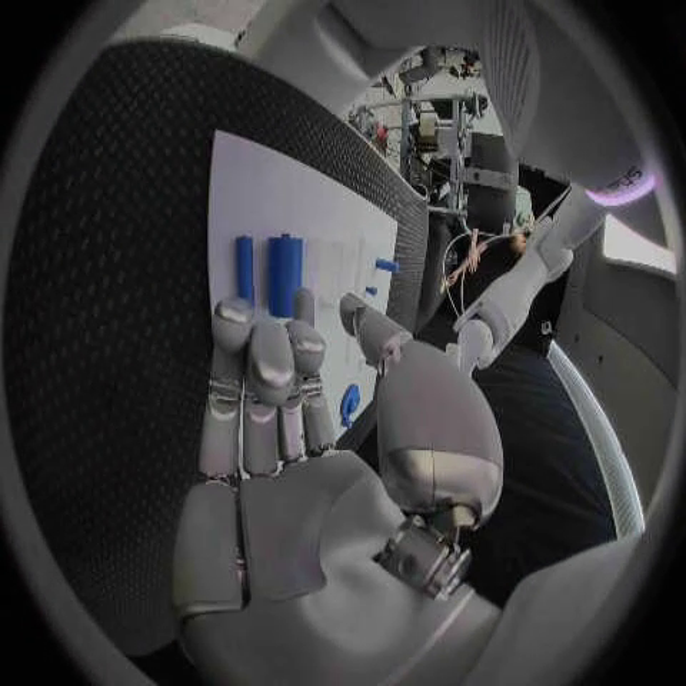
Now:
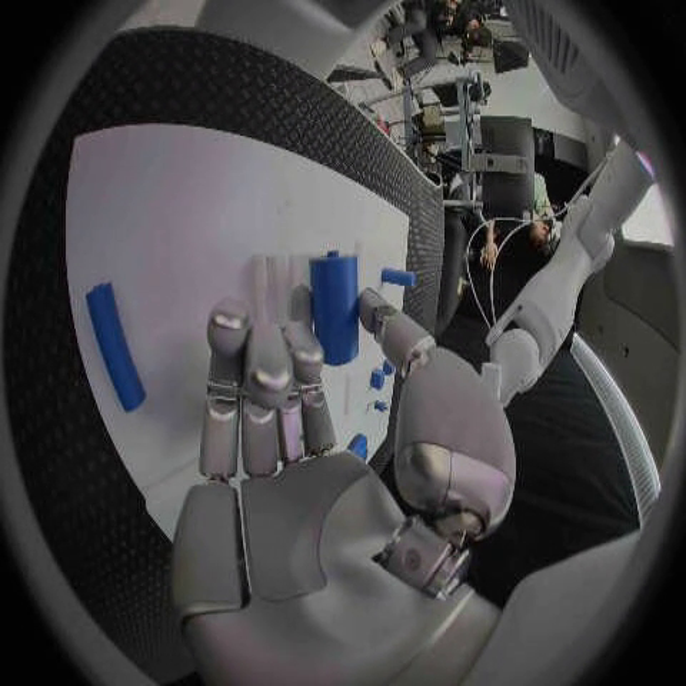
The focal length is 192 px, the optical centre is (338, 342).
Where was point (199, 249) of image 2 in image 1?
[281, 230]
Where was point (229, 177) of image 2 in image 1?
[298, 191]
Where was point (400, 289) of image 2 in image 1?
[388, 274]
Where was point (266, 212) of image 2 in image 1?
[315, 215]
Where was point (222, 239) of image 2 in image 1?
[293, 227]
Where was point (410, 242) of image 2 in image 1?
[398, 242]
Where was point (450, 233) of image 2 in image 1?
[436, 237]
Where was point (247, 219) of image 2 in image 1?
[306, 218]
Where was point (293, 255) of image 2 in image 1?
[326, 243]
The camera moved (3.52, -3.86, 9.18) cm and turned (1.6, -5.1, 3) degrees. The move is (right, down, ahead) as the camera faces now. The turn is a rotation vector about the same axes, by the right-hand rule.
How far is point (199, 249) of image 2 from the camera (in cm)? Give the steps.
Match in image 1: (281, 230)
Lens distortion: too large to triangulate
Depth by eye ≈ 8.9 cm
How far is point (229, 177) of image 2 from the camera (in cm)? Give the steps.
Match in image 1: (298, 191)
Lens distortion: too large to triangulate
Depth by eye ≈ 9.1 cm
